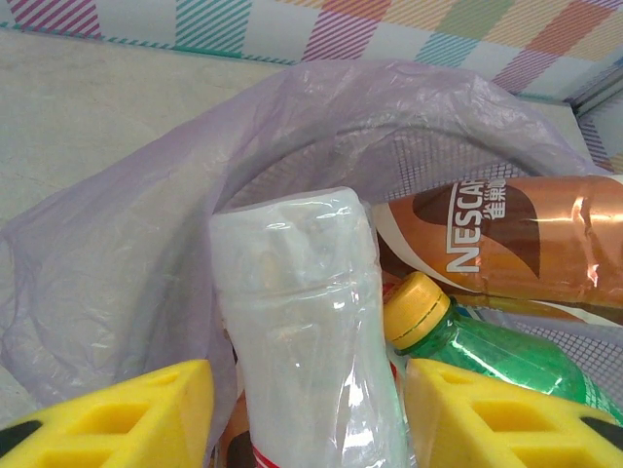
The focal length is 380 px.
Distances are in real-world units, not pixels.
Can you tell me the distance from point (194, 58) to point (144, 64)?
6.2 centimetres

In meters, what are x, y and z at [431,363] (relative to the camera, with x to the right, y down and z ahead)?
(0.028, 0.028, 0.085)

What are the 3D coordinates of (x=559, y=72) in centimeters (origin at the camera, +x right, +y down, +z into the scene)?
(45.3, -29.0, 67.6)

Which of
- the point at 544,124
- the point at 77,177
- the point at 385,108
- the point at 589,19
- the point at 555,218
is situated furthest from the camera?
the point at 589,19

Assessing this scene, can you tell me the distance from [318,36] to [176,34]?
0.616 feet

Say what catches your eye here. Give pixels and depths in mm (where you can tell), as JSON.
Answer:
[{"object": "green bottle", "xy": [486, 357], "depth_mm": 139}, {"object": "clear bottle", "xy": [302, 292]}]

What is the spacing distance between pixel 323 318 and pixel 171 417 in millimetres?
54

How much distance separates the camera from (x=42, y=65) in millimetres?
421

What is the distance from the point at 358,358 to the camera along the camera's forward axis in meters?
0.116

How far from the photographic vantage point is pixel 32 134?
394 mm

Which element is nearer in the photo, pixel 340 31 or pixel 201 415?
pixel 201 415

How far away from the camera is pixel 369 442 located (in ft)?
0.374

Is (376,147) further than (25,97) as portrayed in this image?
No

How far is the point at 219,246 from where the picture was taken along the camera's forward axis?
110mm

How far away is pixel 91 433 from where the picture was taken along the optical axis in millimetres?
67

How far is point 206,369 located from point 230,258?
33 mm

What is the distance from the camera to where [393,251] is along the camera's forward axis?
0.168 metres

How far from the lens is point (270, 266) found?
108 mm
